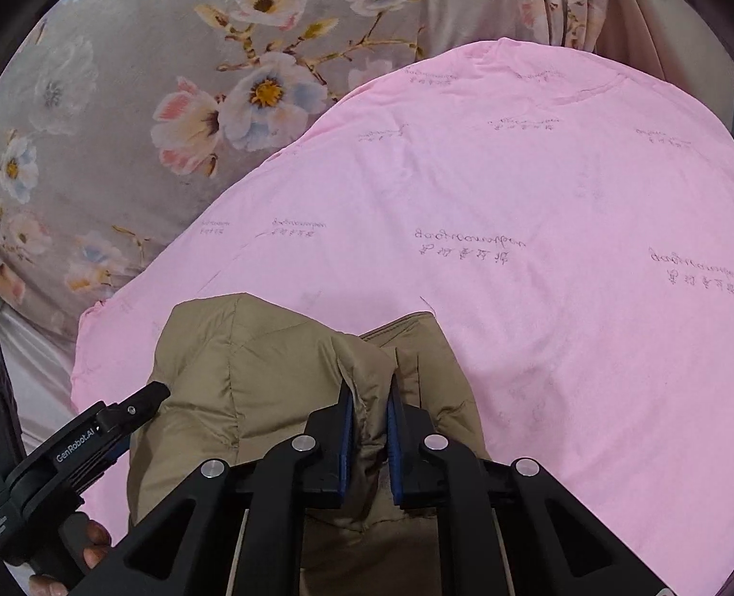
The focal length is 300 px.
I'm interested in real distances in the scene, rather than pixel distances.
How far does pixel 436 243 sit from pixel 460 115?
265 mm

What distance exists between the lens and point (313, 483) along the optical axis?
2.48 inches

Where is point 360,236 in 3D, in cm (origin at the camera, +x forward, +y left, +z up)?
(30.8, 0.7, 6.5)

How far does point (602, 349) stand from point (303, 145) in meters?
0.579

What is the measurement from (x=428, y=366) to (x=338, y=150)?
1.406ft

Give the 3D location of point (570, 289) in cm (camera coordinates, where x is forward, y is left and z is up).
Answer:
(17.1, -14.1, 0.7)

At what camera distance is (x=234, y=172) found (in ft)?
1.865

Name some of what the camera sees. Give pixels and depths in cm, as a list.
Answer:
- pink sheet (537,231): 21.0 cm

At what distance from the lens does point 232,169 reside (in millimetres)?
562

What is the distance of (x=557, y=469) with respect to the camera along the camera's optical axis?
0.118 metres

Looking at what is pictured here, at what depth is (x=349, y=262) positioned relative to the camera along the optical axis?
0.295m

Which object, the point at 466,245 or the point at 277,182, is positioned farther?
the point at 277,182

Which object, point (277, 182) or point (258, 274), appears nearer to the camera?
point (258, 274)

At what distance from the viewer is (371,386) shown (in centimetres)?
10.8

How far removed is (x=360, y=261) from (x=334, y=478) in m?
0.238

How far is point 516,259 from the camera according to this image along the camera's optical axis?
0.679 feet

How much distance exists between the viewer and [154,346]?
43.7 cm

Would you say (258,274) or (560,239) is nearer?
(560,239)
